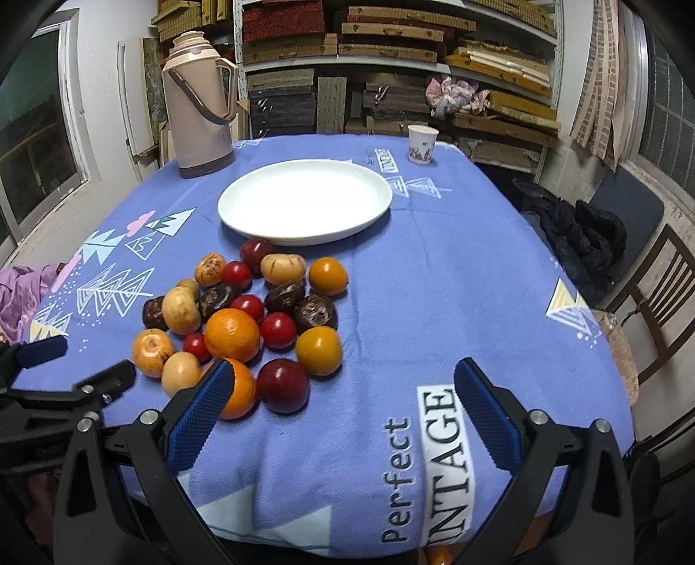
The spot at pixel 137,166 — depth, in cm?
116.3 cm
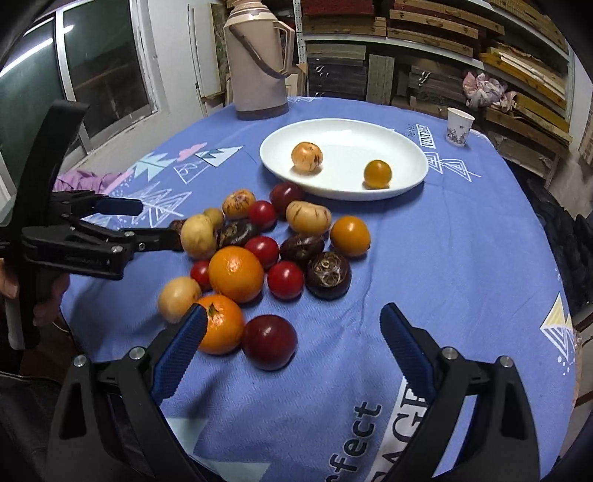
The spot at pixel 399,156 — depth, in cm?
33.8 cm
